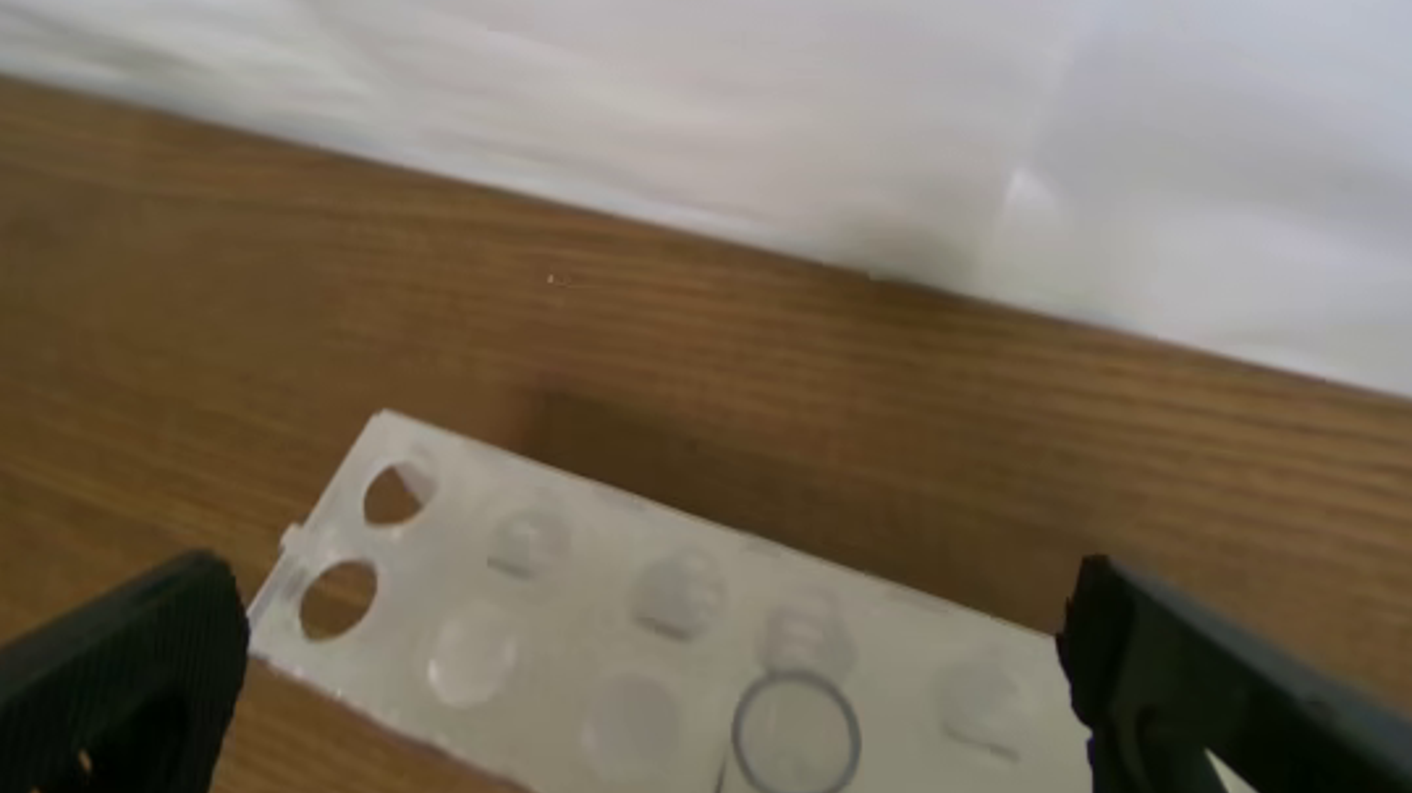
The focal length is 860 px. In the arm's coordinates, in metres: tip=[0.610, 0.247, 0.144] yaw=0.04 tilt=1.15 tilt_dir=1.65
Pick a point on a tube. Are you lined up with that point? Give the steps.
Tube: at (792, 736)
Spot straight below the gripper: (679, 737)
Offset right in the picture ~ 0.020 m
Offset up in the picture ~ 0.000 m
Picture right, in the arm's axes = (cos(yaw), sin(yaw)) = (cos(0.04), sin(0.04)) = (0.999, 0.040)
Picture up, in the arm's axes = (-sin(yaw), cos(yaw)) = (-0.040, 0.999)
Move = offset right * picture right + offset up * picture up = 0.020 * (0.999, 0.040) + 0.000 * (-0.040, 0.999) = (0.020, 0.001) m
Goal = tip + move = (0.610, 0.247) + (0.020, 0.001) = (0.630, 0.248) m
Distance to move = sqrt(0.020**2 + 0.001**2) = 0.02002 m
Lined up (within 0.02 m)? 0.02002 >= 0.02, so no
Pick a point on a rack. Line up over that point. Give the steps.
Rack: at (525, 611)
Spot straight below the gripper: (679, 737)
Offset right in the picture ~ -0.028 m
Offset up in the picture ~ 0.021 m
Picture right, in the arm's axes = (cos(yaw), sin(yaw)) = (cos(0.04), sin(0.04)) = (0.999, 0.040)
Picture up, in the arm's axes = (-sin(yaw), cos(yaw)) = (-0.040, 0.999)
Move = offset right * picture right + offset up * picture up = -0.028 * (0.999, 0.040) + 0.021 * (-0.040, 0.999) = (-0.029, 0.020) m
Goal = tip + move = (0.610, 0.247) + (-0.029, 0.020) = (0.581, 0.267) m
Distance to move = sqrt((-0.029)**2 + 0.020**2) = 0.035 m
Lined up to begin with (within 0.02 m)? 0.035 >= 0.02, so no
